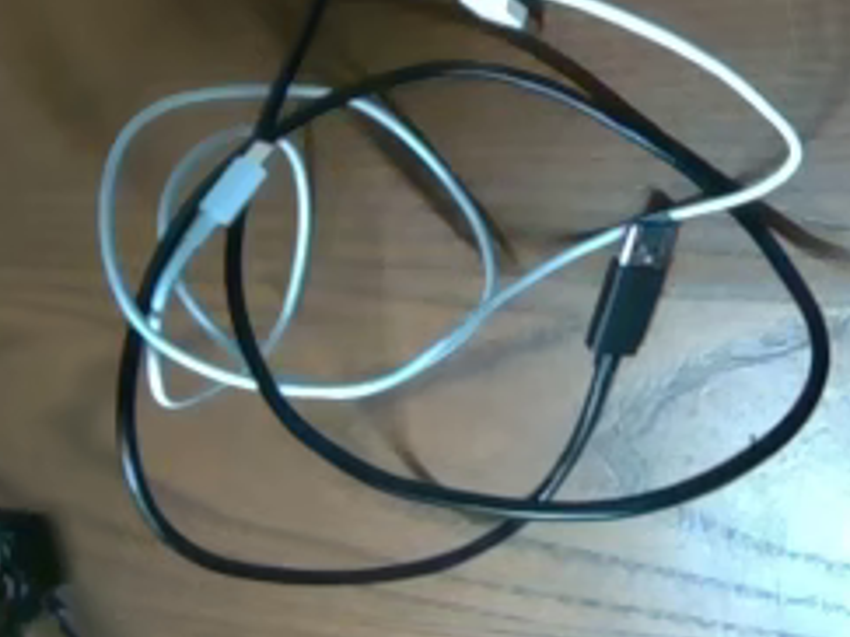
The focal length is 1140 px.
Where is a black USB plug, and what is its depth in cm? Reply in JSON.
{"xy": [645, 257], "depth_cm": 31.5}
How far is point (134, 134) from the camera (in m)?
0.378
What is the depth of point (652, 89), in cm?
30.6
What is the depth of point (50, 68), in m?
0.387
